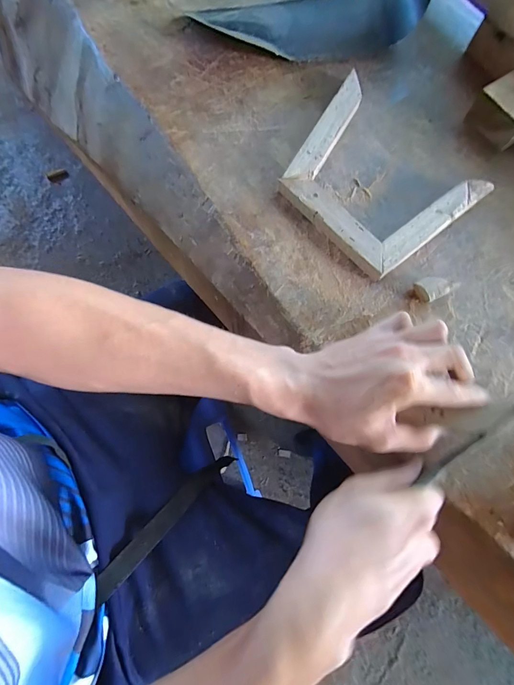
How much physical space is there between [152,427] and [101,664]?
0.235m

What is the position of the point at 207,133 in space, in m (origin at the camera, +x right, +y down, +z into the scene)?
(-0.055, -0.231, 0.368)

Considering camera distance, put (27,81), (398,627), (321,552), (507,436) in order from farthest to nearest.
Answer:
(398,627), (27,81), (507,436), (321,552)

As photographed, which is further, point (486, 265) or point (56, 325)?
point (486, 265)

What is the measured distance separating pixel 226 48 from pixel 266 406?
42.0cm

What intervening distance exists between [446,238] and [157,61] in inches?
15.23

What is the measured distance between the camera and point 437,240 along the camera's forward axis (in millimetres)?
341

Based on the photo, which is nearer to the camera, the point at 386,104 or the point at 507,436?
the point at 507,436

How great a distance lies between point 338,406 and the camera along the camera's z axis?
9.89 inches

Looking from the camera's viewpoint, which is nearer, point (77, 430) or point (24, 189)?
point (77, 430)

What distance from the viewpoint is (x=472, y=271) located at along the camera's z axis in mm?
334

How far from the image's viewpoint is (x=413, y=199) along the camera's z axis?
0.352m

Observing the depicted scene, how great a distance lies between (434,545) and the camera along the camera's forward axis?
0.769 ft

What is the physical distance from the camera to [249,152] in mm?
364

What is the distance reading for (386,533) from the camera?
8.65 inches

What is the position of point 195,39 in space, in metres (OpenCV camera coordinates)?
(-0.073, -0.360, 0.395)

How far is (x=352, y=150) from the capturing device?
0.363 metres

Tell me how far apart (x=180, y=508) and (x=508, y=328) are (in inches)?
16.21

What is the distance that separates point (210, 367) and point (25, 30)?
0.640 meters

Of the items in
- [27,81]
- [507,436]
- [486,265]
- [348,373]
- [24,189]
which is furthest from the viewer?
[24,189]

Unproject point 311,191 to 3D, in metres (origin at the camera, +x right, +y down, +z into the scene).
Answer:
(0.055, -0.151, 0.331)

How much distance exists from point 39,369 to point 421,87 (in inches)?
19.58

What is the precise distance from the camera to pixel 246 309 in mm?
353
